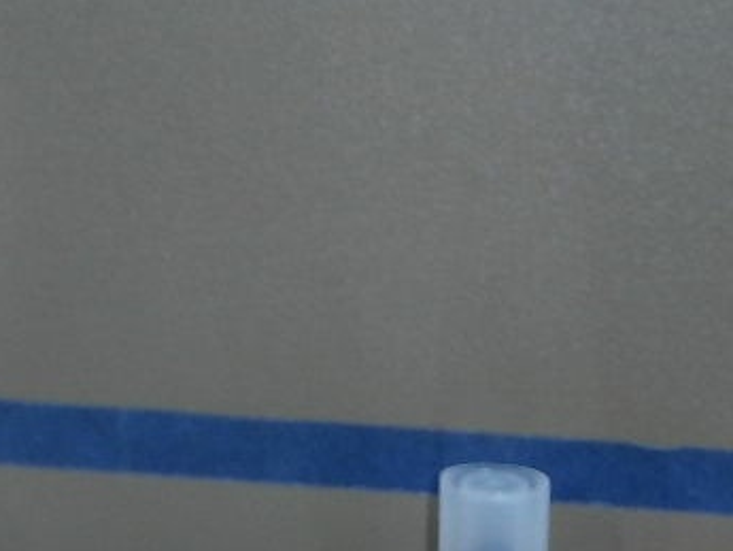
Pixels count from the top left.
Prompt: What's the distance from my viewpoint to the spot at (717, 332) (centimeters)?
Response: About 14.3 cm

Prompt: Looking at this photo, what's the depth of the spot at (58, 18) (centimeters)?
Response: About 14.4 cm

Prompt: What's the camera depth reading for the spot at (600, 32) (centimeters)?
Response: About 13.9 cm

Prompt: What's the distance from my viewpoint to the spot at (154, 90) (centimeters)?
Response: About 14.5 cm

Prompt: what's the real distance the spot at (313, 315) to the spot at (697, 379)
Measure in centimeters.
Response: About 5.8 cm

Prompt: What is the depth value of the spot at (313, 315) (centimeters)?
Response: About 14.7 cm

